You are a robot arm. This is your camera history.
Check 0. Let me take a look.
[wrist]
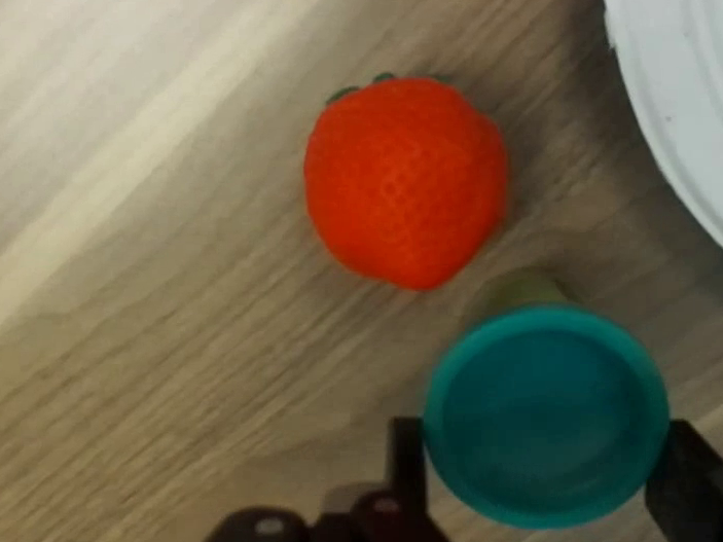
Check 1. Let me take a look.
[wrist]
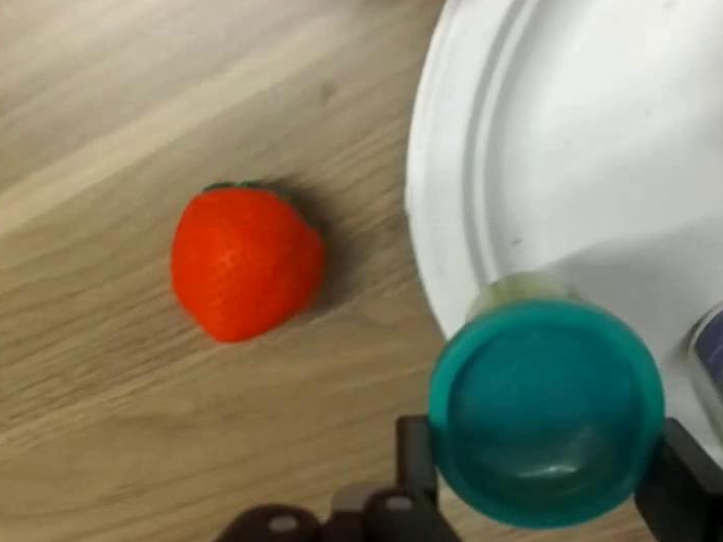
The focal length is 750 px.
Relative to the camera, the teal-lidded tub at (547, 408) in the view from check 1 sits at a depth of 16.5cm.
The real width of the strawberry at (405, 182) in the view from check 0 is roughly 4.4cm.
